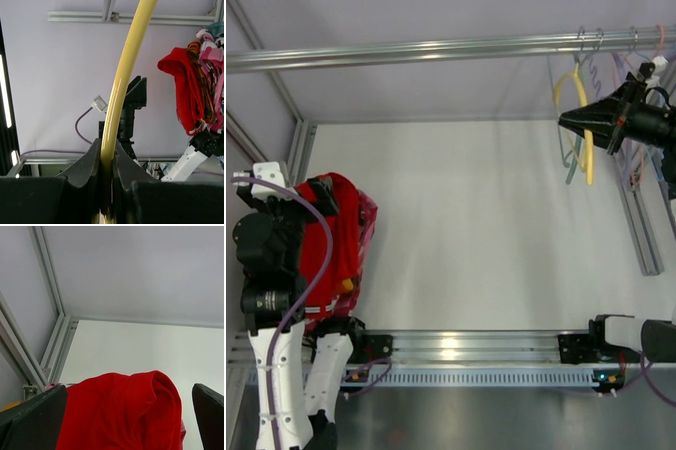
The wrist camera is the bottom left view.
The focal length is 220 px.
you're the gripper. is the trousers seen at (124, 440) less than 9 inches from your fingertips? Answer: Yes.
